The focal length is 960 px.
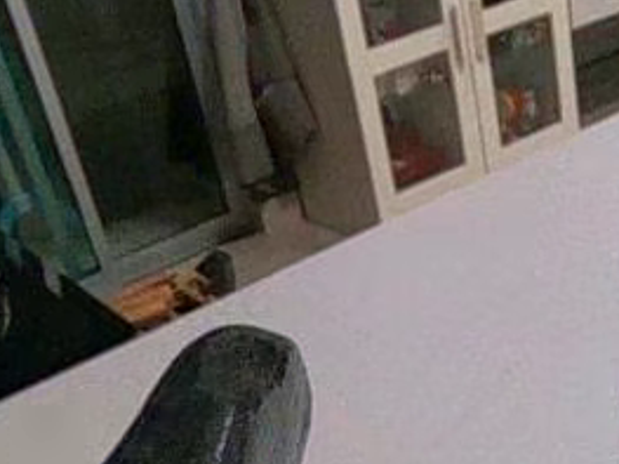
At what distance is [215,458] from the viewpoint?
7.2 centimetres

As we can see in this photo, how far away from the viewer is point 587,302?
0.47 meters

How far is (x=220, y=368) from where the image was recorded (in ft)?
0.28

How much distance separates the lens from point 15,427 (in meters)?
0.49

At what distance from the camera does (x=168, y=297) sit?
3.583ft

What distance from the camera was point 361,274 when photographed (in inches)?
22.11

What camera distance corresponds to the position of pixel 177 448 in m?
0.07
